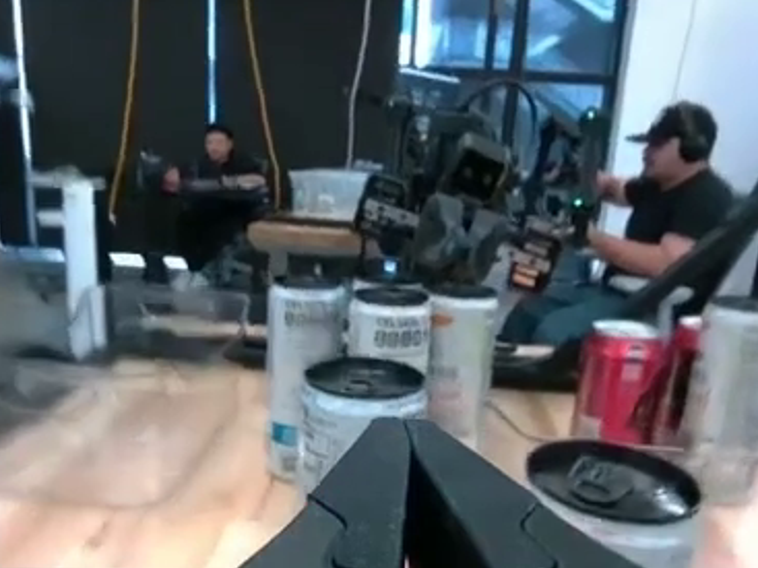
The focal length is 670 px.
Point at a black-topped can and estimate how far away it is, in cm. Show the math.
Pixel: (614, 490)
Opposite edges: (533, 453), (699, 536)
Size in the image = √((699 - 533)² + (536 - 453)²) = 186 px
Physical size ≈ 5.6 cm
Depth = focal length × physical size / size in the image = 670 × 5.6 / 186 = 20.2 cm
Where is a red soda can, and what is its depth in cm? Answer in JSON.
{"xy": [682, 352], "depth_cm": 54.9}
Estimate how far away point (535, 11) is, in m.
3.56
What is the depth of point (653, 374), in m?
0.53
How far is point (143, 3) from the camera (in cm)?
351.7
